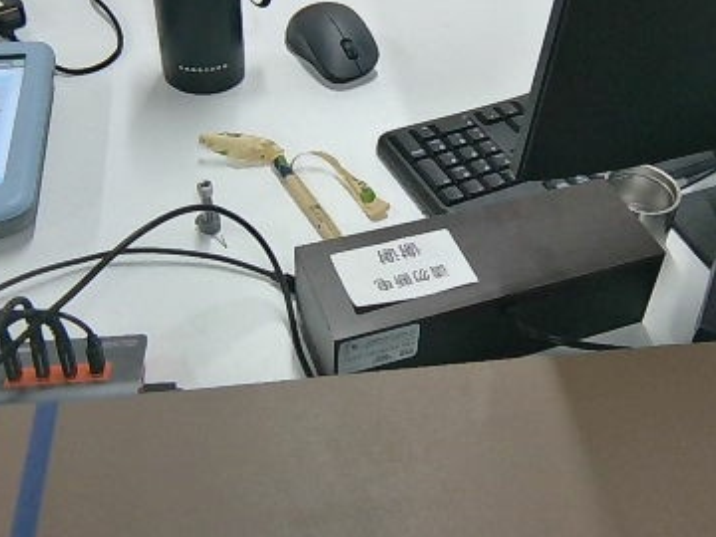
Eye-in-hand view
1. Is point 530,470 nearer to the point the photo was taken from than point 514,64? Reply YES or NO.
YES
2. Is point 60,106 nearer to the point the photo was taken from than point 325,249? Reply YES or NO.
NO
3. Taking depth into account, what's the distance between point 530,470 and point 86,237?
0.382 m
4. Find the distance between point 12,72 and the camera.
0.756 m
